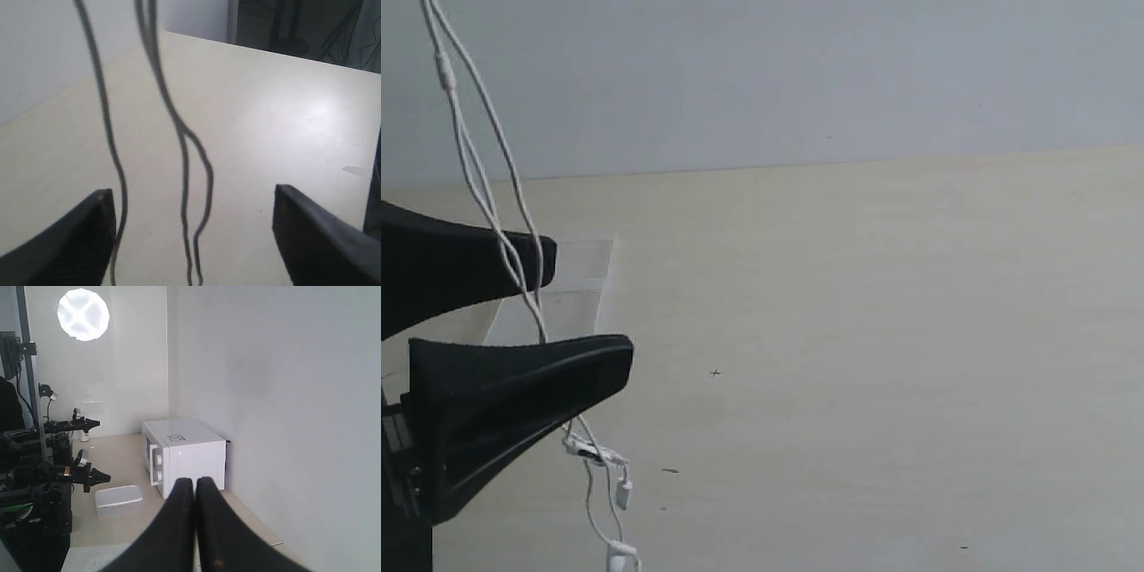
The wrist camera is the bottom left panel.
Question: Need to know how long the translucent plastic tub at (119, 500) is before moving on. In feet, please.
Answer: 0.6

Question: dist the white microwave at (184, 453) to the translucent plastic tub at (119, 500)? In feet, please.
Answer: 1.1

